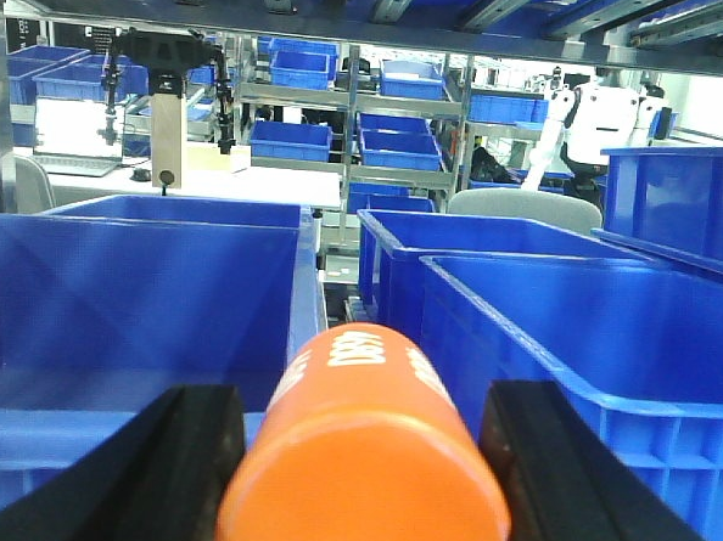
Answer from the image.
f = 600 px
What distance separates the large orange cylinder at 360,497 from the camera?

8.9 centimeters

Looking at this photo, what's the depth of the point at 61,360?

65.4 centimeters

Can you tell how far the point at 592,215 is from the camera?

166.3 centimeters

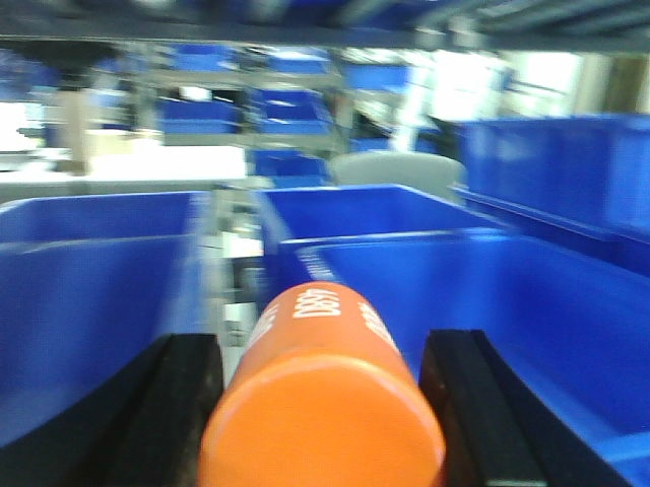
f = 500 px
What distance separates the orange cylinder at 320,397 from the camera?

9.5 centimeters

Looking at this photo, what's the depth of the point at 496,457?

7.8 centimeters

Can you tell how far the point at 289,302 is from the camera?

14.6 centimeters

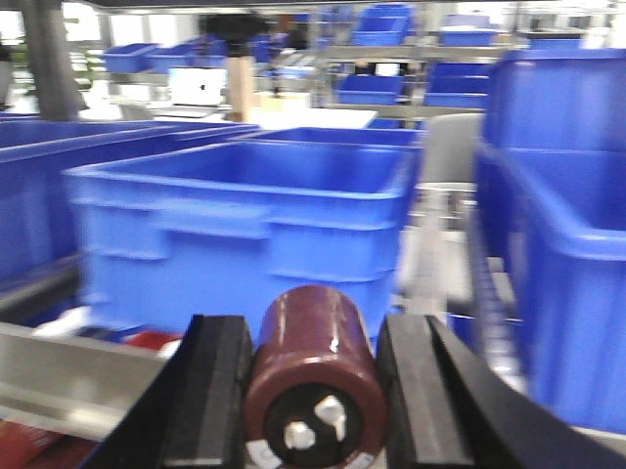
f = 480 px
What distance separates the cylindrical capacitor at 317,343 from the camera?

10.3 centimeters

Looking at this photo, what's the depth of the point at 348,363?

9.9 centimeters

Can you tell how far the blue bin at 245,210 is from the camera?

42.7 centimeters

